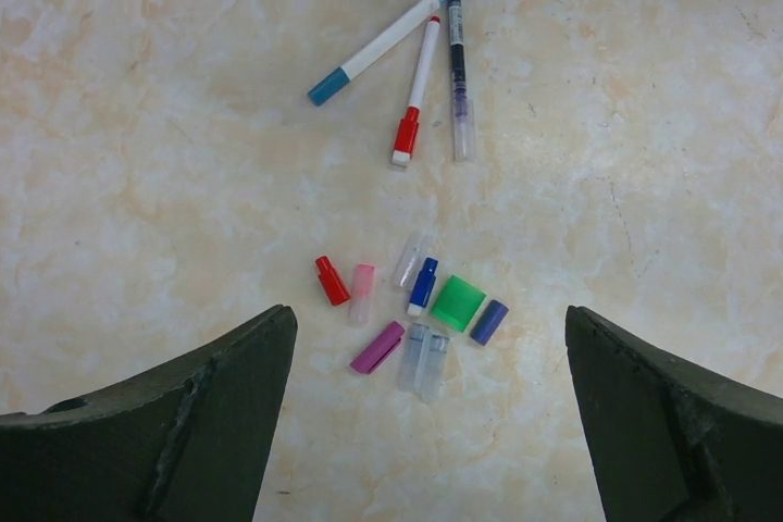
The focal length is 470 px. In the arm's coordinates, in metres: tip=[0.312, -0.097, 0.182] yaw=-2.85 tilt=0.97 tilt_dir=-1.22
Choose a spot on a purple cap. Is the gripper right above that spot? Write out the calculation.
Purple cap: at (364, 364)
Where the gripper would land: (449, 315)
Gap right in the image ≈ -0.055 m
Gap up in the image ≈ -0.034 m
Image right, in the arm's axes = (cos(yaw), sin(yaw)) = (cos(-2.85), sin(-2.85)) = (-0.958, -0.287)
Image up, in the arm's axes = (-sin(yaw), cos(yaw)) = (0.287, -0.958)
Move = gap right × image right + gap up × image up = -0.055 × (-0.958, -0.287) + (-0.034) × (0.287, -0.958) = (0.043, 0.048) m
Goal = tip + move = (0.312, -0.097) + (0.043, 0.048) = (0.355, -0.049) m
Distance to move = √(0.043² + 0.048²) = 0.064 m
Lined up (within 0.02 m)? 0.064 ≥ 0.02, so no
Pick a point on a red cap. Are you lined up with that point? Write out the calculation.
Red cap: at (335, 290)
Where the gripper would land: (449, 315)
Gap right in the image ≈ -0.075 m
Gap up in the image ≈ 0.015 m
Image right, in the arm's axes = (cos(yaw), sin(yaw)) = (cos(-2.85), sin(-2.85)) = (-0.958, -0.287)
Image up, in the arm's axes = (-sin(yaw), cos(yaw)) = (0.287, -0.958)
Move = gap right × image right + gap up × image up = -0.075 × (-0.958, -0.287) + 0.015 × (0.287, -0.958) = (0.076, 0.007) m
Goal = tip + move = (0.312, -0.097) + (0.076, 0.007) = (0.388, -0.090) m
Distance to move = √(0.076² + 0.007²) = 0.076 m
Lined up (within 0.02 m)? 0.076 ≥ 0.02, so no
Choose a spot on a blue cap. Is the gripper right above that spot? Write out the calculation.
Blue cap: at (496, 310)
Where the gripper would land: (449, 315)
Gap right in the image ≈ 0.031 m
Gap up in the image ≈ 0.003 m
Image right, in the arm's axes = (cos(yaw), sin(yaw)) = (cos(-2.85), sin(-2.85)) = (-0.958, -0.287)
Image up, in the arm's axes = (-sin(yaw), cos(yaw)) = (0.287, -0.958)
Move = gap right × image right + gap up × image up = 0.031 × (-0.958, -0.287) + 0.003 × (0.287, -0.958) = (-0.029, -0.012) m
Goal = tip + move = (0.312, -0.097) + (-0.029, -0.012) = (0.283, -0.109) m
Distance to move = √((-0.029)² + (-0.012)²) = 0.031 m
Lined up (within 0.02 m)? 0.031 ≥ 0.02, so no
